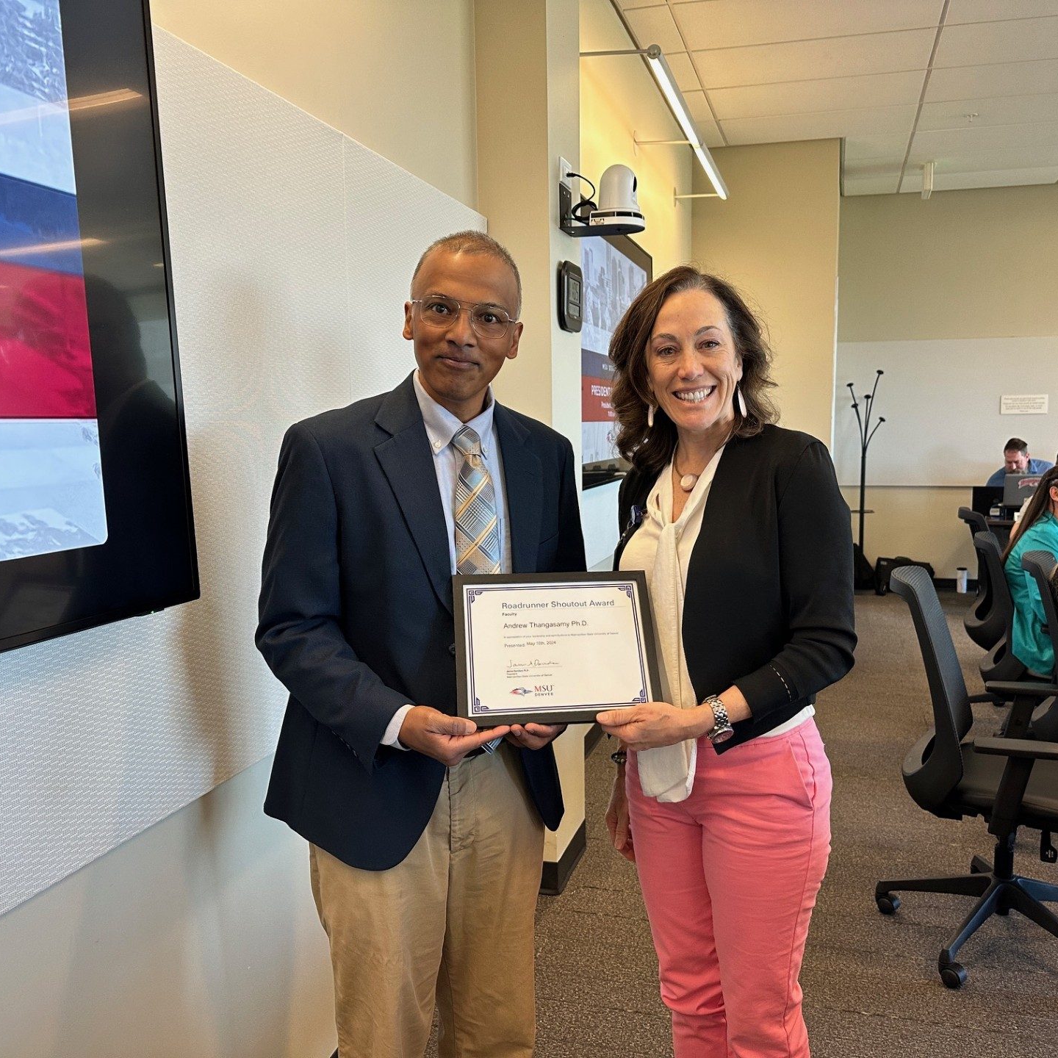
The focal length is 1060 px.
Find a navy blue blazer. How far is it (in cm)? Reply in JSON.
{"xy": [383, 613], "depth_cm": 140.1}
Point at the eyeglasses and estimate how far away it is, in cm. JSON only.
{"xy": [452, 312], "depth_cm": 143.2}
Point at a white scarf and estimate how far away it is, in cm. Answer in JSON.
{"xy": [667, 619], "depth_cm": 148.2}
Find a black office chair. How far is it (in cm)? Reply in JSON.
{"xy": [1002, 800], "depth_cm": 215.2}
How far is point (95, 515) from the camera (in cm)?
126.4
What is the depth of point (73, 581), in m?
1.239
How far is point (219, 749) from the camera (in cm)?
153.7
